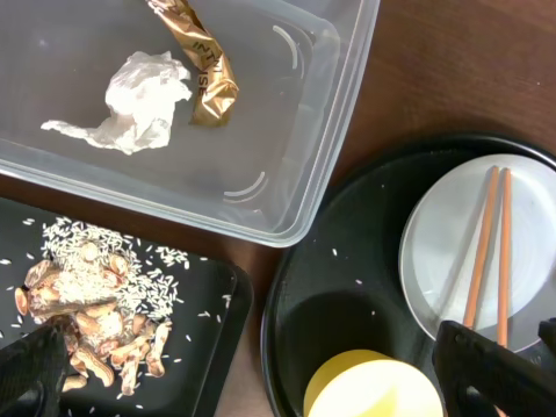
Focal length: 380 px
- the brown-gold wrapper at [215, 94] offset left or right (cm): left by 2.9
- TCP to the brown-gold wrapper at [215, 94] along tool axis (cm): 22.5
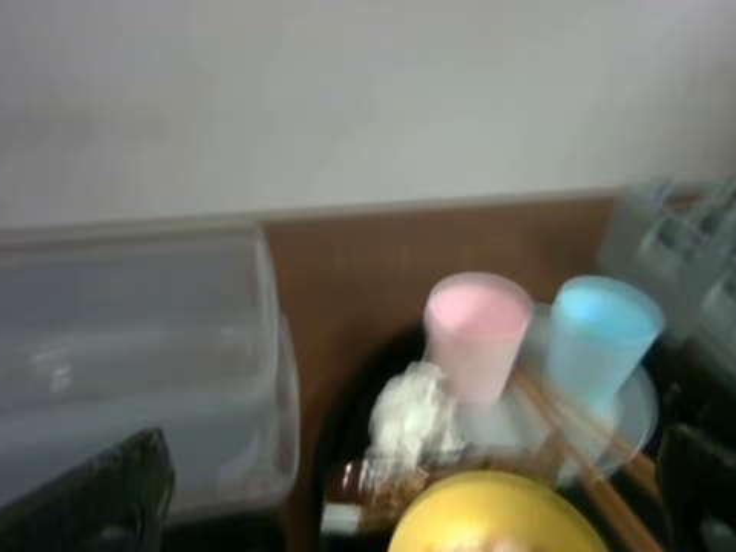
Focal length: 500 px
- the pink cup at [480, 307] offset left or right (cm): right by 5.1
- TCP to the pink cup at [480, 307] along tool axis (cm): 28.3
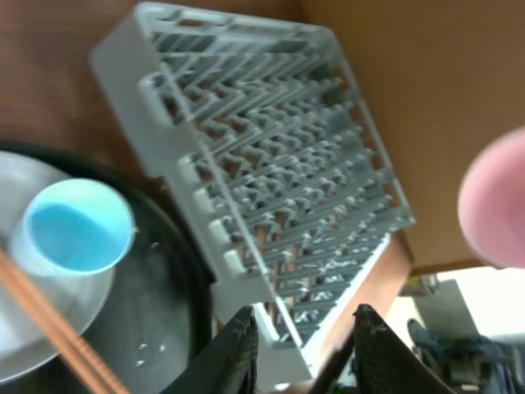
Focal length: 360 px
- the pale plate at [6, 348] offset left or right (cm): left by 24.5
- TCP to the pale plate at [6, 348] along tool axis (cm): 13.1
